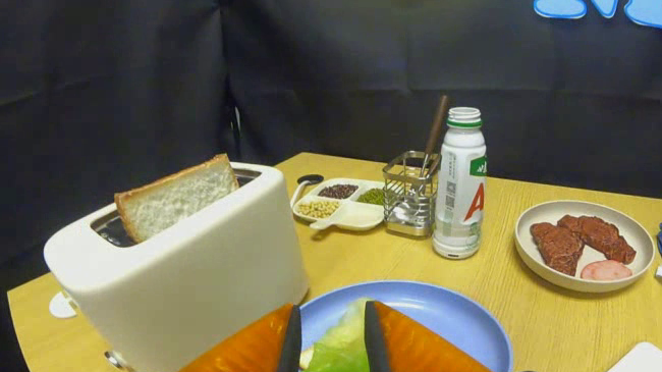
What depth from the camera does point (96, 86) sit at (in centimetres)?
65.6

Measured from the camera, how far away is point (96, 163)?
0.71 metres

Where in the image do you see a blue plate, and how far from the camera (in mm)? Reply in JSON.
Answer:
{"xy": [462, 322], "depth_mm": 278}

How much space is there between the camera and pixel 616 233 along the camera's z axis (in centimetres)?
33.0

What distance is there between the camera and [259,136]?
0.97 meters

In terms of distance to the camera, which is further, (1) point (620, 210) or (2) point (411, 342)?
(1) point (620, 210)

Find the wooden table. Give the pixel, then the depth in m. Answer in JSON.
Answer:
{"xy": [551, 327], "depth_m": 0.254}

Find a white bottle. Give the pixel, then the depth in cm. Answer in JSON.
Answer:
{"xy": [459, 189], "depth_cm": 36.1}

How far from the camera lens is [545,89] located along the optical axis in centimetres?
54.1

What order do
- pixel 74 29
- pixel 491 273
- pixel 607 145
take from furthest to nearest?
pixel 74 29 → pixel 607 145 → pixel 491 273

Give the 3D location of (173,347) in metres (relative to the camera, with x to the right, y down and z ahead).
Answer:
(-0.115, 0.136, 0.198)

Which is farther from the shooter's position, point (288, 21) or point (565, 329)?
point (288, 21)

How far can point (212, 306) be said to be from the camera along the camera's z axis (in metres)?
0.23

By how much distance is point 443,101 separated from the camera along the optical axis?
47.5 centimetres

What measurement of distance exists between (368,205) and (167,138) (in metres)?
0.64

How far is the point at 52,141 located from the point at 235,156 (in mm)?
598

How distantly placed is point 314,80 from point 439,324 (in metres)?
0.70

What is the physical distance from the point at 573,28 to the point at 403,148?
50.0cm

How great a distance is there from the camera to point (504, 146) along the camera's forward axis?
63.0 centimetres

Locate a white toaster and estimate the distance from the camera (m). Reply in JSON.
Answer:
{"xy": [183, 275], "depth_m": 0.207}

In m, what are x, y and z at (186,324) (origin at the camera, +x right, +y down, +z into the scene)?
(-0.105, 0.117, 0.209)

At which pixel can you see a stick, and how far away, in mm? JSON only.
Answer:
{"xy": [435, 131], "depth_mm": 484}
